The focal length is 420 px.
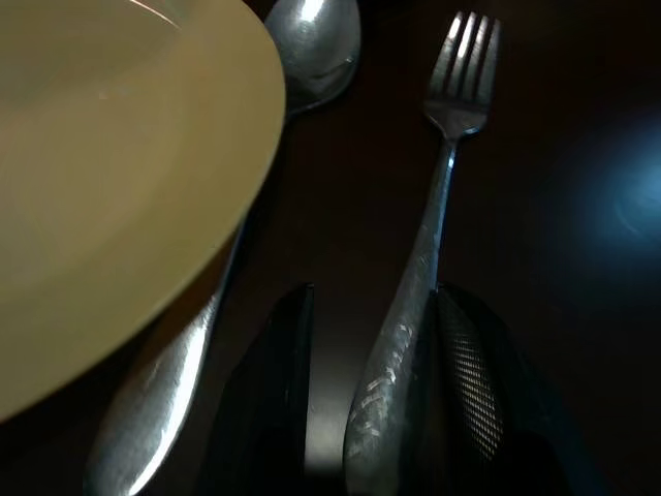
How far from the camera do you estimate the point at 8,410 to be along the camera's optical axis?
0.221 ft

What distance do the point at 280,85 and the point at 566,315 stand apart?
0.102 meters

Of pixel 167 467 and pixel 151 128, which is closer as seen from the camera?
pixel 167 467

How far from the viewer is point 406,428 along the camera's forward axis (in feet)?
0.285

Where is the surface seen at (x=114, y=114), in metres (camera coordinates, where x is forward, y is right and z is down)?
(0.136, -0.071, -0.042)

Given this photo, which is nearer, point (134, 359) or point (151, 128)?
point (134, 359)

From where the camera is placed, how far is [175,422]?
0.301ft

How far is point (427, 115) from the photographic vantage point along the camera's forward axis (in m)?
0.146

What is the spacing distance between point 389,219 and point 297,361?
0.062 metres

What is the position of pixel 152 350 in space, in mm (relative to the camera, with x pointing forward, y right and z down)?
(100, -43, 26)

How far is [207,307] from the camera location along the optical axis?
108 mm

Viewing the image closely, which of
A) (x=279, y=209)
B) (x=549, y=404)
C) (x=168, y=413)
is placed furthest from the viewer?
(x=279, y=209)

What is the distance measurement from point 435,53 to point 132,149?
115 mm

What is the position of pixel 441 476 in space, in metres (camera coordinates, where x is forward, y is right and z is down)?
(0.085, 0.023, 0.048)

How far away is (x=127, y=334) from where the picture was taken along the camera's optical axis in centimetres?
7.8

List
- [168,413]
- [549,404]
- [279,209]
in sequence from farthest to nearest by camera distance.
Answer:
[279,209] → [168,413] → [549,404]

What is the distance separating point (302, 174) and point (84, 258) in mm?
65

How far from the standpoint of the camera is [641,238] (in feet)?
0.416

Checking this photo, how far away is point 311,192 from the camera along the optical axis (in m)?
0.129

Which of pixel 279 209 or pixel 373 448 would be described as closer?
pixel 373 448

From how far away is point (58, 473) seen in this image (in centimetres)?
8.7

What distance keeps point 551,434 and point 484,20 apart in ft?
0.534

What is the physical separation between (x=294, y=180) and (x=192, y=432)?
7.5 cm
